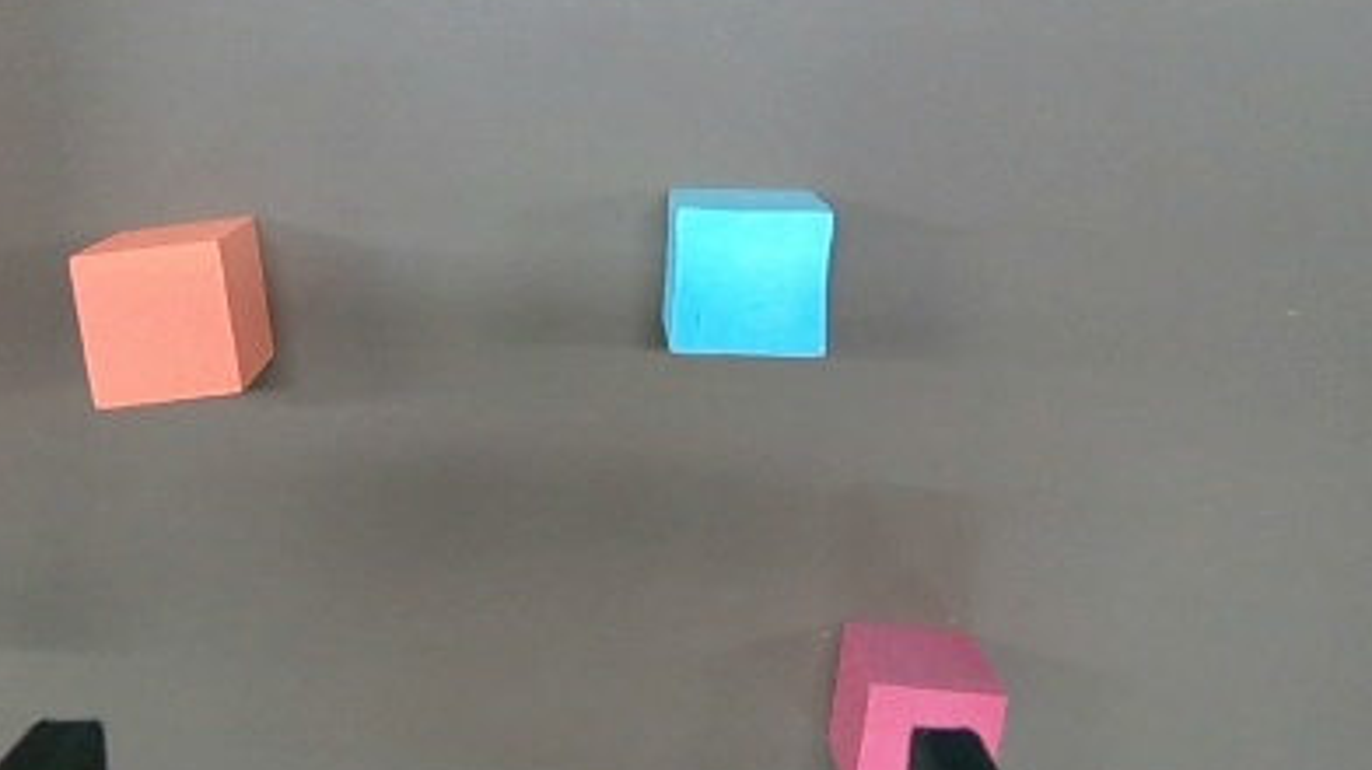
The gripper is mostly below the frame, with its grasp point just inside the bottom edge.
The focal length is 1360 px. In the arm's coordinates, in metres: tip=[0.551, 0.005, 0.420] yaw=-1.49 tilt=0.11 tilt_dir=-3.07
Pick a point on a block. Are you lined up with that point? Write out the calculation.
Block: at (173, 299)
Going straight down, the gripper lands at: (576, 198)
Gap right in the image ≈ -0.156 m
Gap up in the image ≈ -0.027 m
Image right, in the arm's axes = (cos(yaw), sin(yaw)) = (cos(-1.49), sin(-1.49)) = (0.081, -0.997)
Image up, in the arm's axes = (-sin(yaw), cos(yaw)) = (0.997, 0.081)
Move = gap right · image right + gap up · image up = -0.156 · (0.081, -0.997) + (-0.027) · (0.997, 0.081) = (-0.040, 0.153) m
New position = tip + move = (0.551, 0.005) + (-0.040, 0.153) = (0.511, 0.158) m
Distance to move = √((-0.040)² + 0.153²) = 0.158 m
Lined up (within 0.02 m)? 0.158 ≥ 0.02, so no
